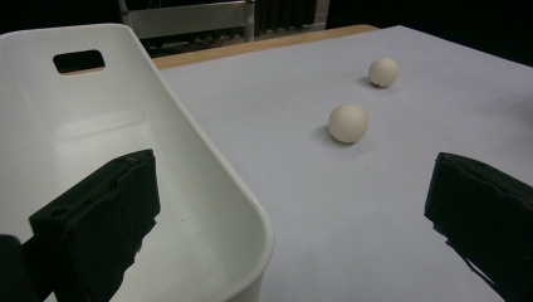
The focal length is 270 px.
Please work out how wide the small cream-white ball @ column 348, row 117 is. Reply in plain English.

Looks like 3.8 centimeters.

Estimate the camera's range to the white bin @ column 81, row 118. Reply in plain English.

Somewhere near 27.9 centimeters.

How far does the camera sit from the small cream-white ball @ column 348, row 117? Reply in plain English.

That's 26.7 centimeters.

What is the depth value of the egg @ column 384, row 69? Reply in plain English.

Approximately 37.2 centimeters.

